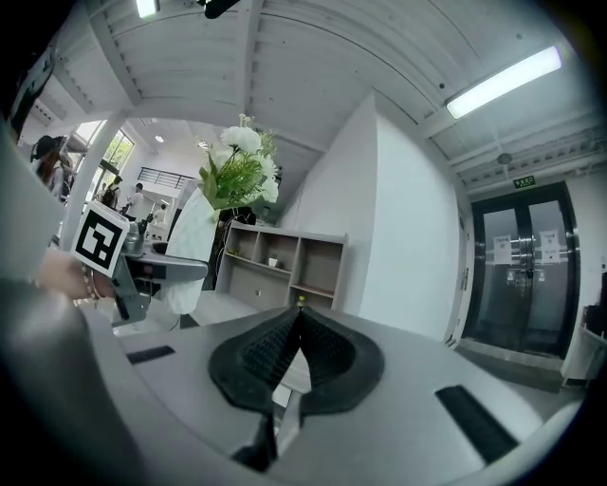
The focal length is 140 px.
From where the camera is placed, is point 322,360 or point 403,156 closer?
point 322,360

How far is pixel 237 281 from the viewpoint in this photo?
106.8 centimetres

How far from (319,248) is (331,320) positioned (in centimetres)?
80.5

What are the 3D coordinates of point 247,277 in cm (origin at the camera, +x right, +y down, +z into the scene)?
(-44.5, 29.3, 103.8)

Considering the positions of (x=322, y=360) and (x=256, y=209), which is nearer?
(x=322, y=360)

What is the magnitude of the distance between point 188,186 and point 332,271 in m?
3.890

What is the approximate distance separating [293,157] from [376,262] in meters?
2.346

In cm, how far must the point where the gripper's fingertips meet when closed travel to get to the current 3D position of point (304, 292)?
79.7

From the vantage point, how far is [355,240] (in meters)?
0.846

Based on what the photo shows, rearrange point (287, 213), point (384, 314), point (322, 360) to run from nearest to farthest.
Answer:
point (322, 360), point (384, 314), point (287, 213)

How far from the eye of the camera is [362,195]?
2.872 feet

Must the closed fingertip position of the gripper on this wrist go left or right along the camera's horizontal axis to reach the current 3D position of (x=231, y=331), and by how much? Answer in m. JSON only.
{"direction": "left", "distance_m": 0.033}

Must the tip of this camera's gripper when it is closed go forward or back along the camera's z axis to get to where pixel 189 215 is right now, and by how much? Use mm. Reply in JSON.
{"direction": "forward", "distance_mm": 68}

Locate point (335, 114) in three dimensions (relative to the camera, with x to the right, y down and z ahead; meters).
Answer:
(0.363, -1.501, 1.376)

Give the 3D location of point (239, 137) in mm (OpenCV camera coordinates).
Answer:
(-91, -142, 164)

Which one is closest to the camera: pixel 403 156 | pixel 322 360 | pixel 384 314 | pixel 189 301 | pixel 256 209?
pixel 322 360

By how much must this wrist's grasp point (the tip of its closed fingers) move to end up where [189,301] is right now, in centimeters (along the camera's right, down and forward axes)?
(-17.2, 4.2, 6.9)

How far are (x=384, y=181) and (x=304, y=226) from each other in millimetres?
1250

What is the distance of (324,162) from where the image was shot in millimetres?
1846

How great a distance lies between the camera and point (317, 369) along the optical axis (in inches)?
3.16

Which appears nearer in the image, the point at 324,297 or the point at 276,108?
the point at 324,297

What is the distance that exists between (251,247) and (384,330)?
106.5 centimetres

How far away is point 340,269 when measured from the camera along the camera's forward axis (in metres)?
0.685

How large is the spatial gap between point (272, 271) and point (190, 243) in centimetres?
82.1

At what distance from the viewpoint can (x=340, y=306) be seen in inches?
30.74

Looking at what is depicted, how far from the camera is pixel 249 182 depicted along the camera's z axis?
209mm

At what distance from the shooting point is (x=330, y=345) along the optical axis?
0.073m
